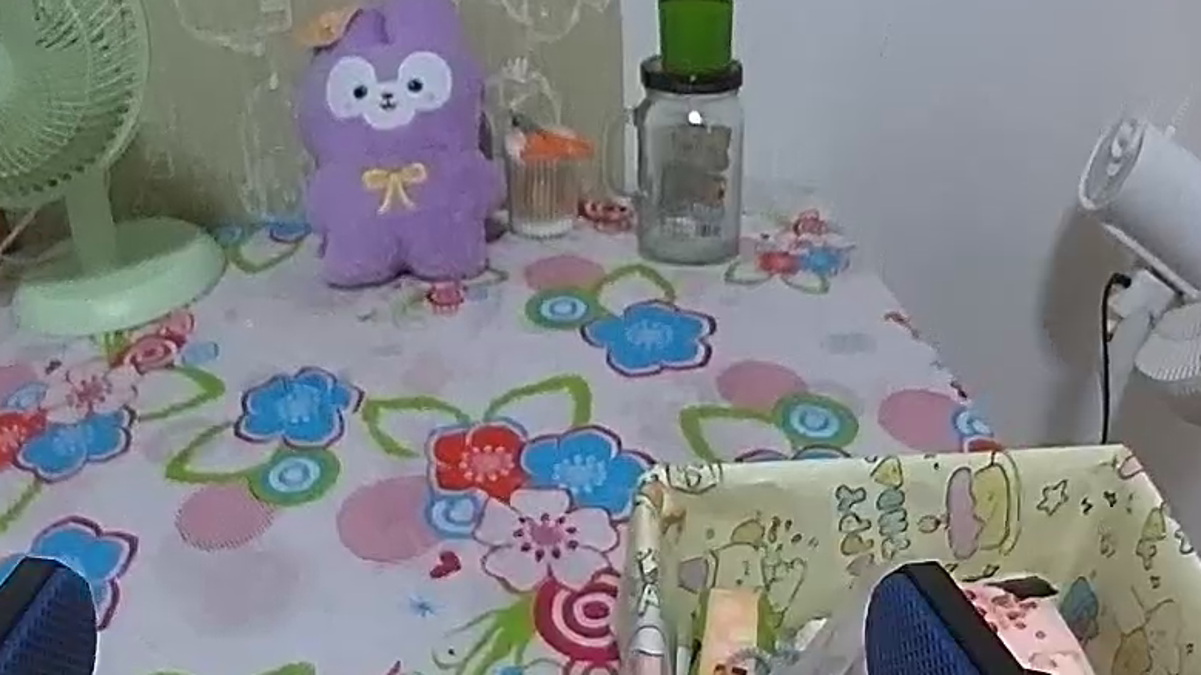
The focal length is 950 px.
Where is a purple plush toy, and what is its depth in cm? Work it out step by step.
Pixel: (396, 137)
Endpoints: (305, 144), (480, 129)
Size in the image = √((480 - 305)² + (144 - 129)²) = 176 px
Real size ≈ 12.9 cm
Depth = focal length × real size / size in the image = 950 × 12.9 / 176 = 69.6 cm
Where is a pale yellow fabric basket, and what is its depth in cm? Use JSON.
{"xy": [1164, 555], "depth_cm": 25.6}
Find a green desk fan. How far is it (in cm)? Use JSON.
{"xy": [8, 108], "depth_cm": 52.9}
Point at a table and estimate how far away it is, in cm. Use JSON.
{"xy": [332, 478], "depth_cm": 48.9}
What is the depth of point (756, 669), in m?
0.280
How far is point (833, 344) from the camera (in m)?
0.565
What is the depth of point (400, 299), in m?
0.662
